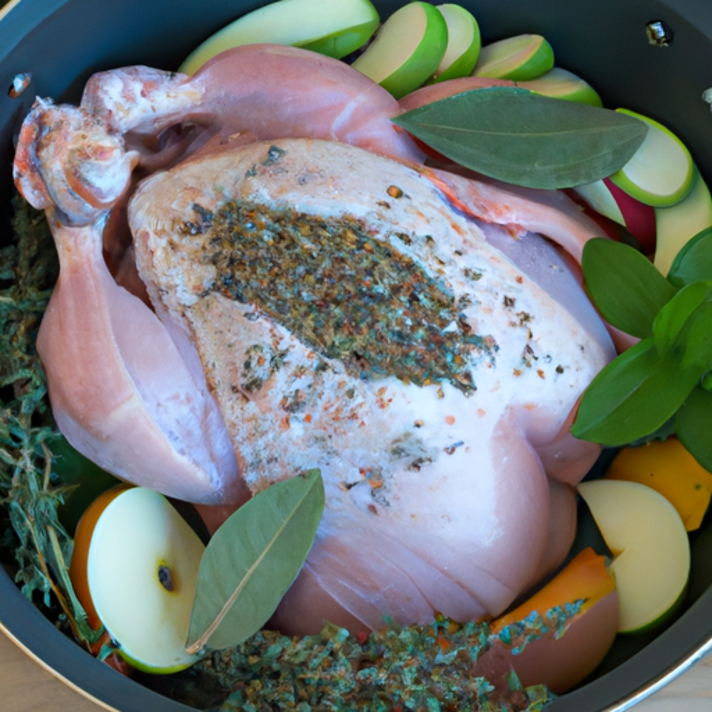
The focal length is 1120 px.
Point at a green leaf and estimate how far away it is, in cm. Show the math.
Location: (526, 136)
Opposite edges: (392, 120), (637, 148)
Size in the image = √((637 − 392)² + (148 − 120)²) = 247 px
Physical size ≈ 9.6 cm
Distance from the camera = focal length × physical size ÷ size in the image = 1120 × 9.6 ÷ 247 = 43.5 cm
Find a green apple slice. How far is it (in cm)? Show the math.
Location: (145, 579)
Opposite edges: (134, 487), (156, 672)
Size in the image = √((156 − 134)² + (672 − 487)²) = 186 px
Physical size ≈ 7.1 cm
Distance from the camera = focal length × physical size ÷ size in the image = 1120 × 7.1 ÷ 186 = 42.8 cm
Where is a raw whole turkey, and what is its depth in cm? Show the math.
Location: (316, 326)
Opposite edges: (41, 100), (570, 543)
Size in the image = √((570 − 41)² + (543 − 100)²) = 690 px
Physical size ≈ 26.0 cm
Distance from the camera = focal length × physical size ÷ size in the image = 1120 × 26.0 ÷ 690 = 42.2 cm
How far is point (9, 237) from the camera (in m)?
0.47
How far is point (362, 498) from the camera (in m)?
0.41
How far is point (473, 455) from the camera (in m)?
0.41
